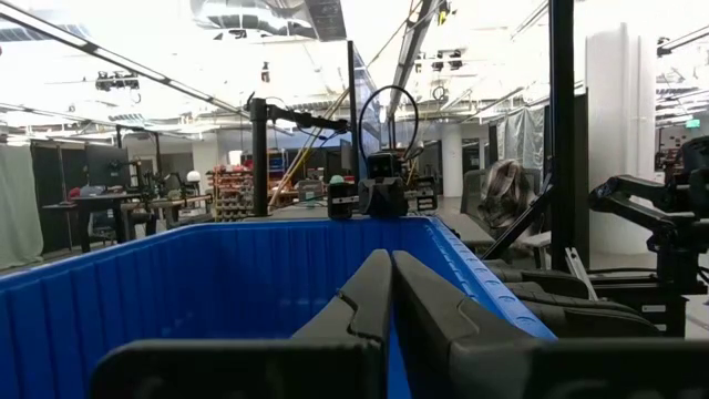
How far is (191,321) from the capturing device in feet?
1.800

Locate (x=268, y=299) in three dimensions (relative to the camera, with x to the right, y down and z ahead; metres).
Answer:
(-0.154, 0.168, 0.622)

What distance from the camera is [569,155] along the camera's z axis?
28.35 inches

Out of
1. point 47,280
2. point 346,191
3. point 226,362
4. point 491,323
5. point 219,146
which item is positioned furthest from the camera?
point 219,146

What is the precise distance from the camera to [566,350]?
35 mm

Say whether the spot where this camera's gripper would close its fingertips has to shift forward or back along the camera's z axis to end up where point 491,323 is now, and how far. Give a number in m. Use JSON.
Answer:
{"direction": "back", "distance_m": 0.046}

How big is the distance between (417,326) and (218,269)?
612mm

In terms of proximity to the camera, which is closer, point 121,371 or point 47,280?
point 121,371

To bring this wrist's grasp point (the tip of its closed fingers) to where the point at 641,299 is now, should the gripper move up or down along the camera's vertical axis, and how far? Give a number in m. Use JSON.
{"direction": "down", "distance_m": 0.193}

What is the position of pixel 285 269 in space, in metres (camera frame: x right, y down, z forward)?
(-0.124, 0.115, 0.616)

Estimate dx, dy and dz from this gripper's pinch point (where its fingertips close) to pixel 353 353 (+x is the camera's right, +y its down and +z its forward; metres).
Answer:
(-0.010, -0.005, -0.075)

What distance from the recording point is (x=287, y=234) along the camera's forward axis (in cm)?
61.1

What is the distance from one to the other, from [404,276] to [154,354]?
0.060 meters

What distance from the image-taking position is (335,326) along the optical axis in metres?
0.063

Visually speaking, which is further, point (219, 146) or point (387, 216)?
point (219, 146)

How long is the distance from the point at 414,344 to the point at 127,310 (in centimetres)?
48.4

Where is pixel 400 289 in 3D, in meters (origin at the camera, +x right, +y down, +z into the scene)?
(0.010, 0.021, 0.088)

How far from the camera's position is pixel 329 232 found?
603 millimetres

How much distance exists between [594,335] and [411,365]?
0.541m

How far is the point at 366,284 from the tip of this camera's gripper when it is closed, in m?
0.030

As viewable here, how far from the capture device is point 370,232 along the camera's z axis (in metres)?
0.596

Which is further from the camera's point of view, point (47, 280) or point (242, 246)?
point (242, 246)

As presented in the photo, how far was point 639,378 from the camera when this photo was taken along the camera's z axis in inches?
1.40

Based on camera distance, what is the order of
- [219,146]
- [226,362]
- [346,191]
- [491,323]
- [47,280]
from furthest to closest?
[219,146], [346,191], [47,280], [491,323], [226,362]

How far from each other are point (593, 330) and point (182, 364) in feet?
1.977

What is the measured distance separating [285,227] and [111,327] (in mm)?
275

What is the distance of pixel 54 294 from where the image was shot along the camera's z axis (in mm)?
355
